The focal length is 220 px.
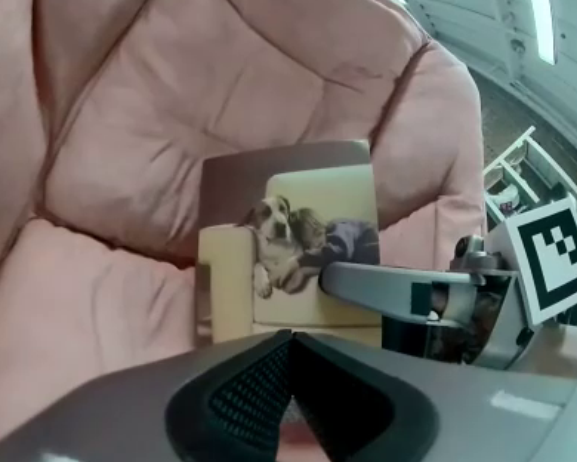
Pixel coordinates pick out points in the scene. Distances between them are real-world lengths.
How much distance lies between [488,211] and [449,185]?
9.423 feet

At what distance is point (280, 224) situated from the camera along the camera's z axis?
181 mm

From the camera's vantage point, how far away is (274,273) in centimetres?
17.7

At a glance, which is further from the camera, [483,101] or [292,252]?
[483,101]

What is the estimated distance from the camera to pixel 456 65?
0.981 ft

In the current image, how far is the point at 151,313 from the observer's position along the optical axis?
18.4 cm

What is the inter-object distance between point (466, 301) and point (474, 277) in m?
0.02

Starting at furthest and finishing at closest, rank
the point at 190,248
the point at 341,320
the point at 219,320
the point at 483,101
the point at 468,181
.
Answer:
the point at 483,101 > the point at 468,181 > the point at 190,248 > the point at 219,320 > the point at 341,320

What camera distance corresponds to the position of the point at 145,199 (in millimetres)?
193

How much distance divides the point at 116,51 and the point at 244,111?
0.15 metres

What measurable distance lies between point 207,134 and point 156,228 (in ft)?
0.38

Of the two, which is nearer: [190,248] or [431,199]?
[190,248]

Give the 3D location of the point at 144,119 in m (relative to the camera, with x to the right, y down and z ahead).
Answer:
(-0.138, -0.106, 0.178)

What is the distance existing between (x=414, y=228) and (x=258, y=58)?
296 millimetres

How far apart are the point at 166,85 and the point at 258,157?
0.395 feet

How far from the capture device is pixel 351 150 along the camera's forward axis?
17.8 cm

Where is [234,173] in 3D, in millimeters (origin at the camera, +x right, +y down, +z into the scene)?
(-49, -52, 197)

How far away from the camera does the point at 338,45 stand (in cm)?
23.8

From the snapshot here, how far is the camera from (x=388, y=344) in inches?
6.12

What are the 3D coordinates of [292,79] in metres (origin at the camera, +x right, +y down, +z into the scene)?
(0.004, -0.193, 0.251)

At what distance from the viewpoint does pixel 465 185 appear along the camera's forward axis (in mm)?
271

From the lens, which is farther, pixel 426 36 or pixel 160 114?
pixel 426 36

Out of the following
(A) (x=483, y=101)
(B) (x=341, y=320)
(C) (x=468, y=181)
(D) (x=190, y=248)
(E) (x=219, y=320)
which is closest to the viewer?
(B) (x=341, y=320)
